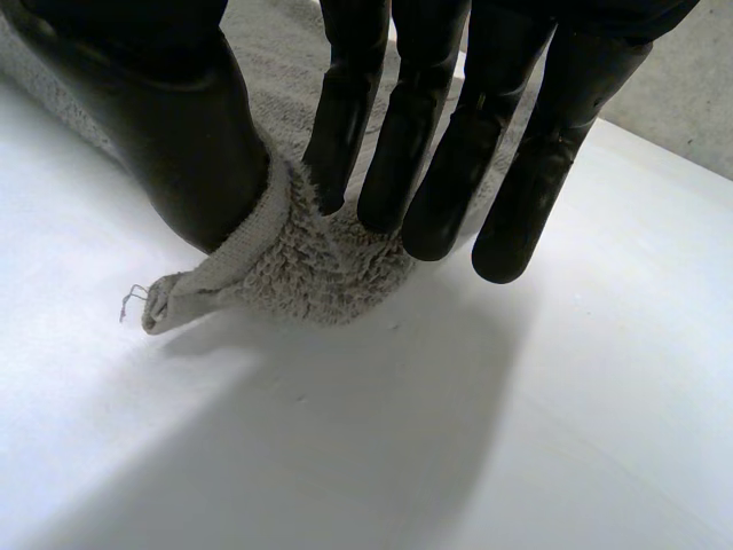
<question>What distance is pixel (661, 222) from the camera at?
1: 31.7 centimetres
2: 50.7 centimetres
3: 81.3 centimetres</question>
<answer>1: 31.7 centimetres</answer>
<question>camera to pixel (684, 101) distance pls
1: 24.0 centimetres
2: 52.1 centimetres
3: 113.2 centimetres</question>
<answer>2: 52.1 centimetres</answer>
<question>What's the distance between pixel (659, 62) and pixel (661, 222)?
1: 6.7 centimetres
2: 31.9 centimetres
3: 14.7 centimetres</question>
<answer>2: 31.9 centimetres</answer>
<question>What distance separates pixel (661, 196) from the camera?
1: 37.2 centimetres
2: 59.8 centimetres
3: 96.3 centimetres</question>
<answer>1: 37.2 centimetres</answer>
<question>Please report the distance between the lens and pixel (622, 97).
1: 29.8 centimetres
2: 55.1 centimetres</question>
<answer>2: 55.1 centimetres</answer>
